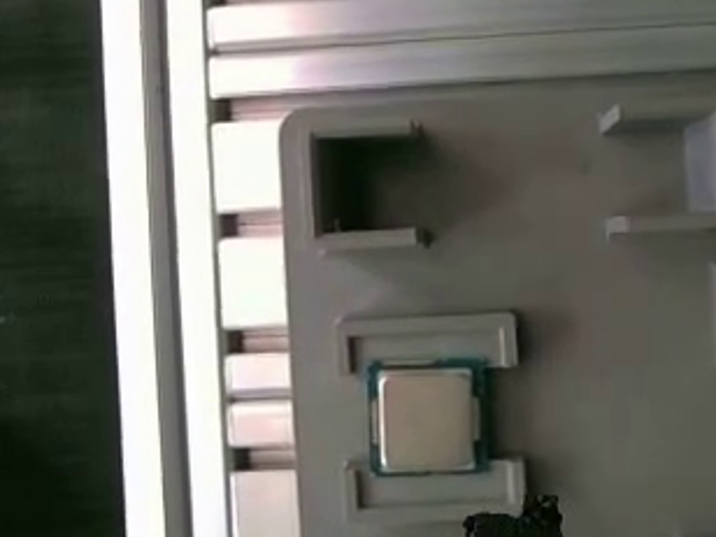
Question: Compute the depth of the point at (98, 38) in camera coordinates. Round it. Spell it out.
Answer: One hundred twenty-one centimetres.

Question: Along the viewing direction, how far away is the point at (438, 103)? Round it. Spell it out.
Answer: Thirty-one centimetres.

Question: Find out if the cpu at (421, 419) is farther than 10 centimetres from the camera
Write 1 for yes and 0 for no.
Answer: 1

